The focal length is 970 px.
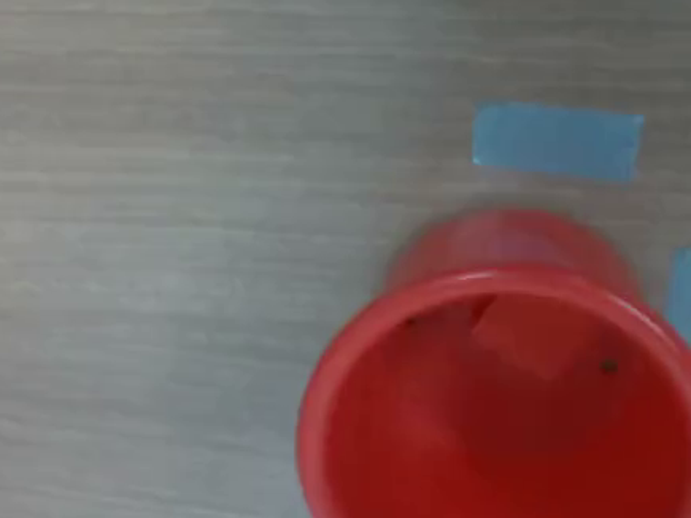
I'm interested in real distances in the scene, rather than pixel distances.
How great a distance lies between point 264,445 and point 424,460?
0.205ft

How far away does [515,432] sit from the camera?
0.283m

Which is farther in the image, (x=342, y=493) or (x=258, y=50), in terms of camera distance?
(x=258, y=50)

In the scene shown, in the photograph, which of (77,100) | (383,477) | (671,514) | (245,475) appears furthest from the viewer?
(245,475)

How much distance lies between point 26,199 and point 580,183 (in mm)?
163

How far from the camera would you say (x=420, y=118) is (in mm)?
267

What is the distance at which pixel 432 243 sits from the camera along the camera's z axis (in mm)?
257

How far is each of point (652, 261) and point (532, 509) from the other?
76mm

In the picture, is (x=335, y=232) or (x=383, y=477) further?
(x=335, y=232)

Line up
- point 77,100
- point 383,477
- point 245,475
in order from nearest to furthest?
point 383,477, point 77,100, point 245,475

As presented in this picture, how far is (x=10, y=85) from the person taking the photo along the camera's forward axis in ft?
0.929

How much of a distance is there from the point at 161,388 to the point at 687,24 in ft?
0.619

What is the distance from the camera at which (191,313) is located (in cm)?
30.0

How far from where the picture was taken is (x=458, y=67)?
261 mm

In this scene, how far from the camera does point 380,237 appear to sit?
0.924ft

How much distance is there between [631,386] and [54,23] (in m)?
0.189

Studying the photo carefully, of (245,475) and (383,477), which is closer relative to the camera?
(383,477)

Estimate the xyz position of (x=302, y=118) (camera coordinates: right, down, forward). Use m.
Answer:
(-0.012, -0.039, 0.273)

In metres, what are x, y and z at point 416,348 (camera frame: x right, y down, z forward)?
(0.021, 0.026, 0.282)

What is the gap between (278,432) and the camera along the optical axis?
1.020 ft

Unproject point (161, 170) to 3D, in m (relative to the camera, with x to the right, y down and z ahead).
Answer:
(-0.054, -0.026, 0.285)

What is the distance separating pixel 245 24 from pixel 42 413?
0.147m

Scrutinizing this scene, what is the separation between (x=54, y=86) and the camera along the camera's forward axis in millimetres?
281
